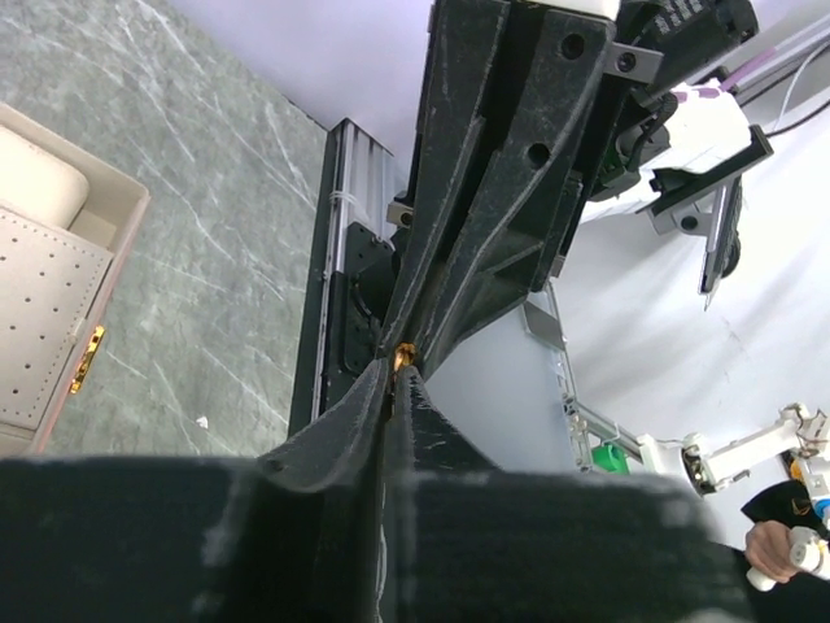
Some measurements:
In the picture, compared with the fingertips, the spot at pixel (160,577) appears lower.
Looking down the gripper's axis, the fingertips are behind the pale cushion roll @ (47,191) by 5 in.
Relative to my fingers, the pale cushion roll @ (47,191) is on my left.
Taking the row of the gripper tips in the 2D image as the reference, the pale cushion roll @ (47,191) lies above it.
